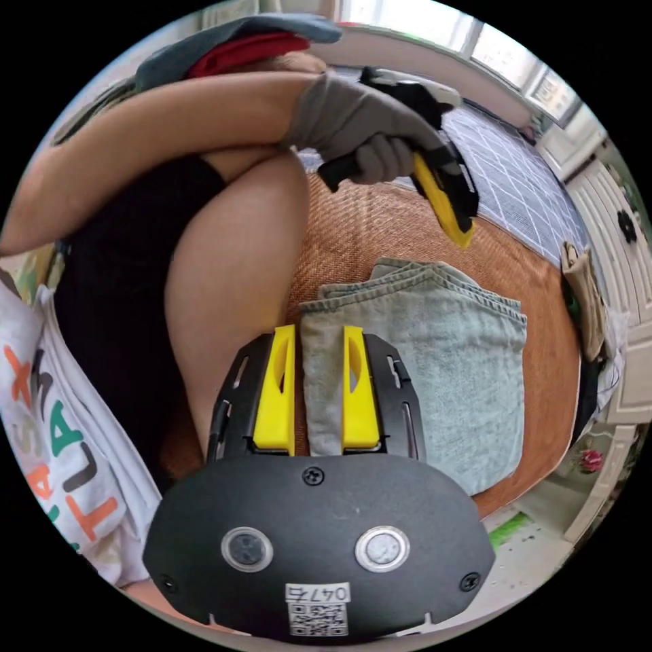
(1) From the camera, how far is the spot at pixel (x=406, y=331)? Reply in plain English.
Solution: Close to 7.1 inches.
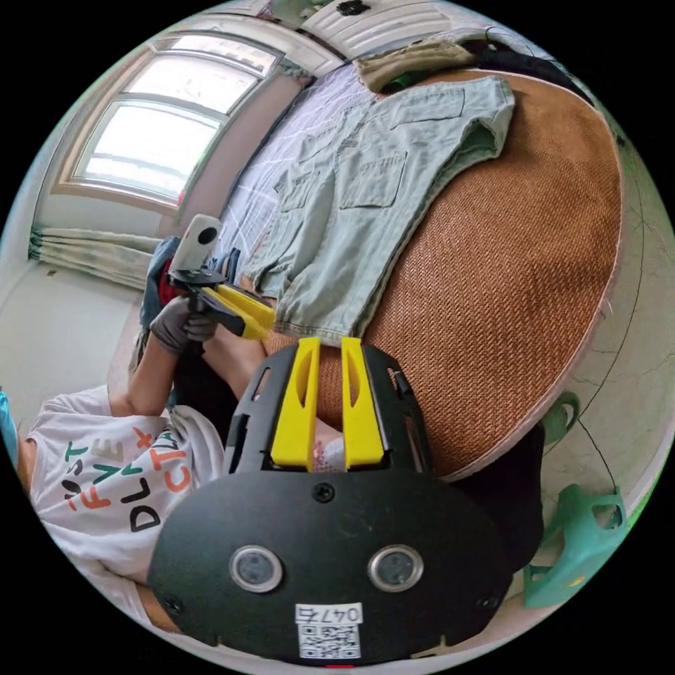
(2) From the camera, how far is the spot at pixel (x=457, y=350)? Reply in plain English.
Solution: Close to 5.4 inches.
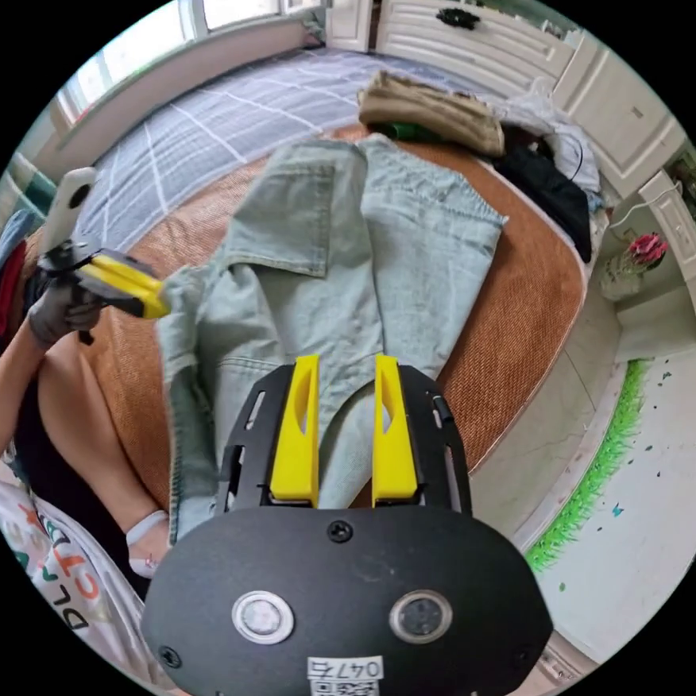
(3) From the camera, how far is the spot at pixel (x=384, y=258)? Reply in plain English.
Solution: Close to 9.6 inches.
